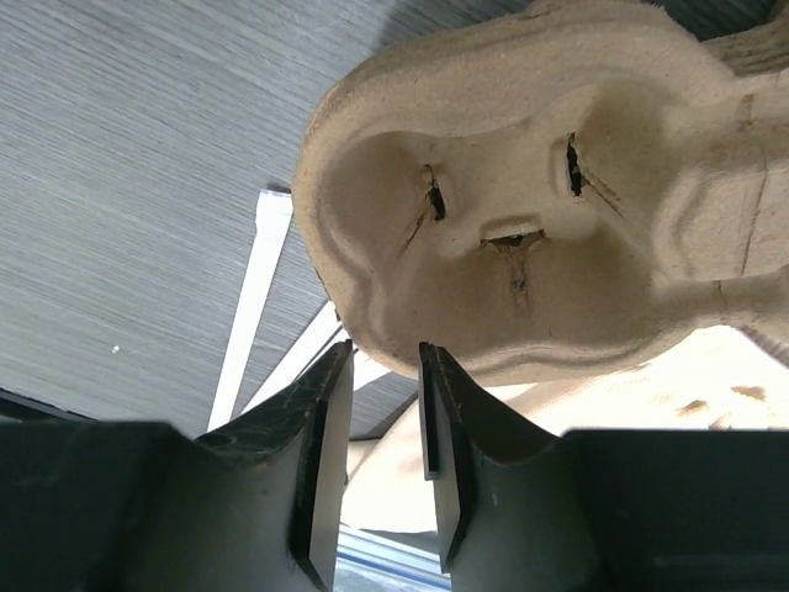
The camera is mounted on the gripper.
<question>Quick check: fingertips to the moulded pulp cup carrier near (518, 222), along the approach axis, how far (centimetres)? Leave out the unit.</question>
<answer>4.0</answer>
<question>Is the moulded pulp cup carrier near (518, 222) sitting left or right of the fingertips?</question>
<answer>right</answer>
